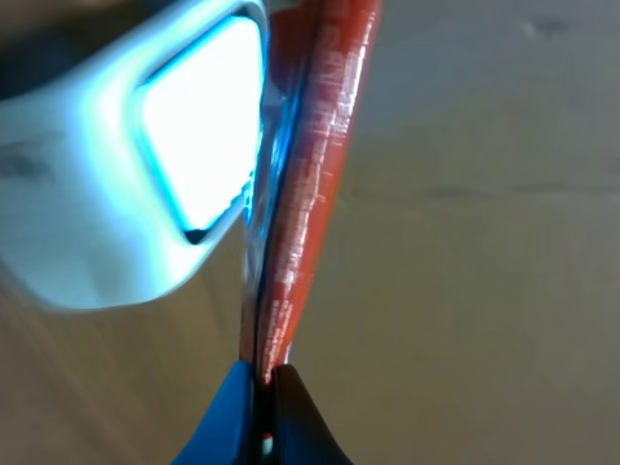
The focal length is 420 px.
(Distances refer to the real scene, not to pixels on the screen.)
Q1. Straight-line distance, the spot at (423, 45) to the spot at (597, 29)?
A1. About 8.4 centimeters, straight-line.

Q2. What is the distance between the camera and the spot at (517, 415)?
A2. Its depth is about 40.5 centimeters.

Q3. How do the spot at (9, 444) and the spot at (597, 29) compare, which is closer to the camera?
A3. The spot at (9, 444) is nearer the lens.

Q4. What distance separates the spot at (566, 133) from the spot at (289, 433)?
A4. About 26.2 centimeters.

Q5. What distance separates the spot at (9, 444) from the spot at (589, 57)?
A5. About 31.7 centimeters.

